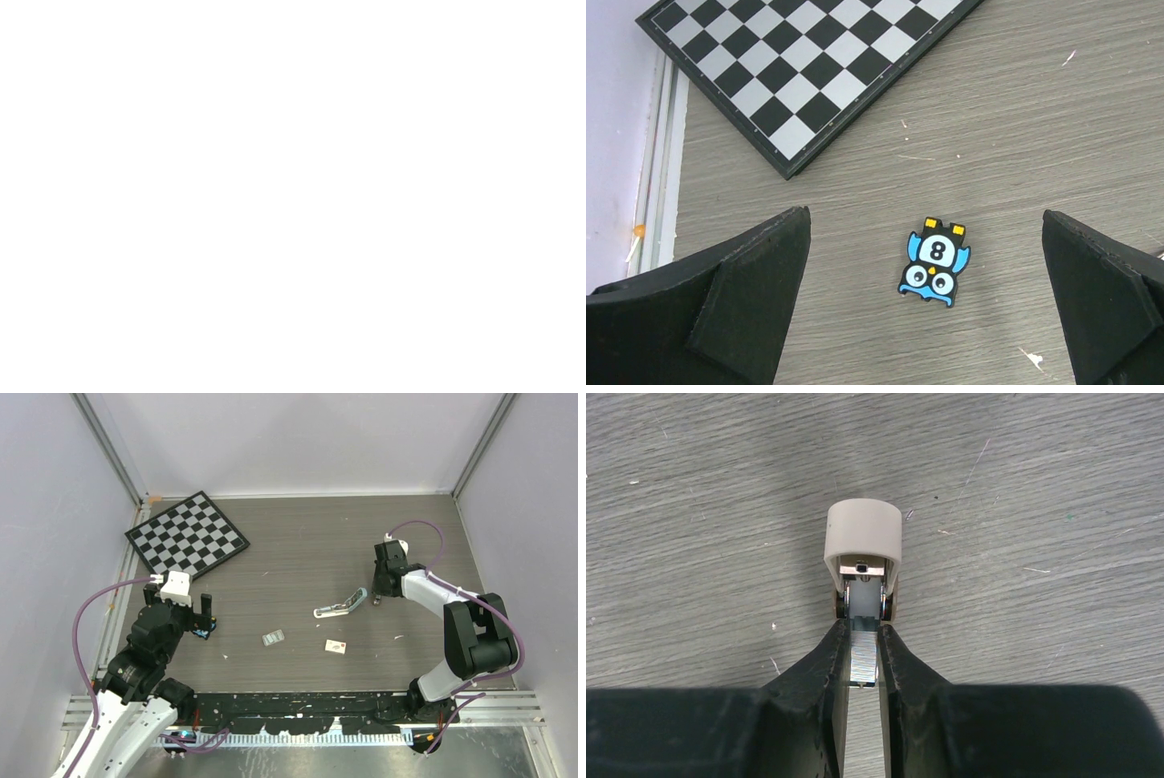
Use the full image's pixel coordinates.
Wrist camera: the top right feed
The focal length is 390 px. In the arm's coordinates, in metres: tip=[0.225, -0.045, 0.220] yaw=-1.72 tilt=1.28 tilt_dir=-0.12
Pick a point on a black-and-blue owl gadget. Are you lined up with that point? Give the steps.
Black-and-blue owl gadget: pixel (936, 262)
Going straight down, the gripper lands at: (952, 280)
Gap right in the picture ≈ -0.014 m
Gap up in the picture ≈ 0.015 m
Picture right, in the arm's axes = (cos(yaw), sin(yaw)) = (cos(-1.72), sin(-1.72)) = (-0.149, -0.989)
Picture up, in the arm's axes = (-sin(yaw), cos(yaw)) = (0.989, -0.149)
Move = gap right · picture right + gap up · picture up = -0.014 · (-0.149, -0.989) + 0.015 · (0.989, -0.149) = (0.017, 0.012) m
New position = tip + move = (0.225, -0.045) + (0.017, 0.012) = (0.242, -0.033) m
Distance to move = √(0.017² + 0.012²) = 0.021 m
Lined up (within 0.02 m)? 0.021 ≥ 0.02, so no
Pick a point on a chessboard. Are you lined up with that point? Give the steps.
Chessboard: pixel (819, 39)
Going straight down, the gripper lands at: (952, 280)
Gap right in the picture ≈ -0.139 m
Gap up in the picture ≈ 0.255 m
Picture right, in the arm's axes = (cos(yaw), sin(yaw)) = (cos(-1.72), sin(-1.72)) = (-0.149, -0.989)
Picture up, in the arm's axes = (-sin(yaw), cos(yaw)) = (0.989, -0.149)
Move = gap right · picture right + gap up · picture up = -0.139 · (-0.149, -0.989) + 0.255 · (0.989, -0.149) = (0.273, 0.099) m
New position = tip + move = (0.225, -0.045) + (0.273, 0.099) = (0.498, 0.054) m
Distance to move = √(0.273² + 0.099²) = 0.290 m
Lined up (within 0.02 m)? 0.290 ≥ 0.02, so no
